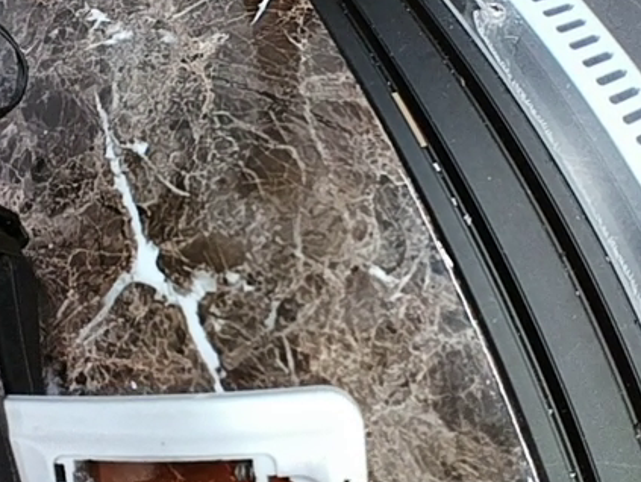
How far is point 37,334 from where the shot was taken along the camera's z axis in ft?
0.468

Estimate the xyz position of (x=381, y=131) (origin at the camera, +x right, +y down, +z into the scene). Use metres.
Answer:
(0.025, -0.045, 0.212)

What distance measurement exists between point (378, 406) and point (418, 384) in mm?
16

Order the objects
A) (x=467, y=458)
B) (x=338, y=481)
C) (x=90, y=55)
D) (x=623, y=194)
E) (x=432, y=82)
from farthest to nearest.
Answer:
1. (x=90, y=55)
2. (x=432, y=82)
3. (x=623, y=194)
4. (x=467, y=458)
5. (x=338, y=481)

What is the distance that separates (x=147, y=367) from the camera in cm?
19.1

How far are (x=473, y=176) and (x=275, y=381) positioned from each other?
0.109 meters

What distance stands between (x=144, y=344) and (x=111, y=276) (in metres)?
0.034

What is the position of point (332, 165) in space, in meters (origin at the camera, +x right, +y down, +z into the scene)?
(0.005, -0.030, 0.210)

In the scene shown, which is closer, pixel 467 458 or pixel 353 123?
pixel 467 458

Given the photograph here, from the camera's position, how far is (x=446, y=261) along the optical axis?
191mm

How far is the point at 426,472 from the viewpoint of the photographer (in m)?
0.167

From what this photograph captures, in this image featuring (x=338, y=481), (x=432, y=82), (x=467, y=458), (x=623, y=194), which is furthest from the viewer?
(x=432, y=82)

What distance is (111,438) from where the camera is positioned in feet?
0.369

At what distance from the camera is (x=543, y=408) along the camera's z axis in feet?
0.554

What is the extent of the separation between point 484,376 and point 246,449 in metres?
0.097

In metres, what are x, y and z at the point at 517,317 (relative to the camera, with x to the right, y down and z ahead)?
(0.074, 0.028, 0.184)

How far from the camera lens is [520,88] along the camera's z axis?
20.5 cm

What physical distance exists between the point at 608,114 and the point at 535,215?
0.201 ft

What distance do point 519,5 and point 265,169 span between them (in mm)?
147

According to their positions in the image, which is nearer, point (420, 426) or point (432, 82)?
point (420, 426)

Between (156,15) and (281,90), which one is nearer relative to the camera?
(281,90)

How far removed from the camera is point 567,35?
0.214 metres

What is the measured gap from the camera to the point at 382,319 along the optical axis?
0.187 meters
